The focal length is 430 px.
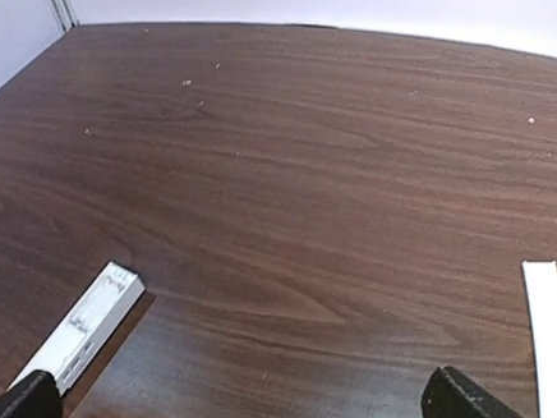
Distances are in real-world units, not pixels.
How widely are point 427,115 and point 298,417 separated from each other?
1.063 feet

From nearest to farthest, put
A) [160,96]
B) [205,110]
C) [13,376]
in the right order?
[13,376]
[205,110]
[160,96]

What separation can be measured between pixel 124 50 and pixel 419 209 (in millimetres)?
509

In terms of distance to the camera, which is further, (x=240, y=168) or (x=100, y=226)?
(x=240, y=168)

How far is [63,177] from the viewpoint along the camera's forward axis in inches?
16.96

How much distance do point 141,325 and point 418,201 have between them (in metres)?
0.247

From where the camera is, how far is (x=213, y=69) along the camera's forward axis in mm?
542

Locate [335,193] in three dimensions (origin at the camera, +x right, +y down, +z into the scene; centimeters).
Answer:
(5.0, -1.3, 37.8)

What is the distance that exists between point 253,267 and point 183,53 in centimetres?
38.7

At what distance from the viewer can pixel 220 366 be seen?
11.16 inches

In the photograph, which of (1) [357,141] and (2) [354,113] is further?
(2) [354,113]

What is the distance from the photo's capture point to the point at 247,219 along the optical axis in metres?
0.369

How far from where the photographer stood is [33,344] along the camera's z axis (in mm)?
298

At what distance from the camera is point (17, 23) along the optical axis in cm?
65.8

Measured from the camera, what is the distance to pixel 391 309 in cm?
29.9

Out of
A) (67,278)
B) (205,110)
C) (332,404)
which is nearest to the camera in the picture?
(332,404)

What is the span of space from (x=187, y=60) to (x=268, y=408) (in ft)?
1.538

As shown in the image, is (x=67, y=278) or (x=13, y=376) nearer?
(x=13, y=376)

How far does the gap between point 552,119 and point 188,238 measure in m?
0.405

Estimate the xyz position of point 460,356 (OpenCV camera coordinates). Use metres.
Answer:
(0.125, 0.101, 0.269)

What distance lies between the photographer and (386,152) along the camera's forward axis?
1.326 ft

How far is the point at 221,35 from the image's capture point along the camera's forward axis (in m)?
0.610

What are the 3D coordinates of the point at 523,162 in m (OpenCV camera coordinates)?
(0.239, -0.040, 0.376)
